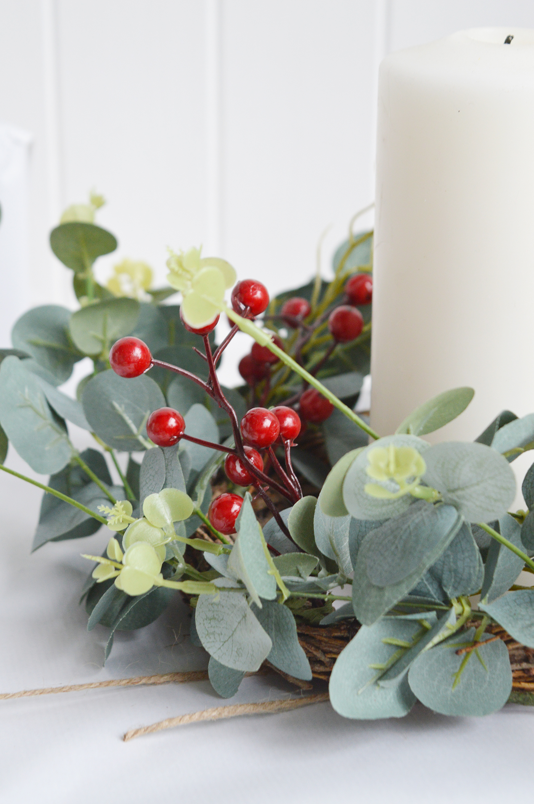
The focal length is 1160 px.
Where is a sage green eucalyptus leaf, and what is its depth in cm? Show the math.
Location: (399, 556)
Endpoints: (354, 611), (446, 505)
Size in the image = √((446 - 354)² + (611 - 505)²) = 140 px
Physical size ≈ 5.0 cm
Distance from the camera = focal length × physical size / size in the image = 1160 × 5.0 / 140 = 41.4 cm
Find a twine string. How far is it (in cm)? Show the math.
Location: (228, 713)
Endpoints: (124, 736), (328, 695)
Size in the image = √((328 - 124)² + (736 - 695)²) = 208 px
Physical size ≈ 8.7 cm
Distance from the camera = focal length × physical size / size in the image = 1160 × 8.7 / 208 = 48.5 cm
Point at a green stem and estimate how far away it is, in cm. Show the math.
Location: (296, 367)
Endpoints: (224, 306), (378, 436)
Size in the image = √((378 - 224)² + (436 - 306)²) = 202 px
Physical size ≈ 7.0 cm
Distance from the camera = focal length × physical size / size in the image = 1160 × 7.0 / 202 = 40.2 cm
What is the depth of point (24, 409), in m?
0.558
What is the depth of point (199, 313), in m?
0.407
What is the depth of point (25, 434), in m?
0.559
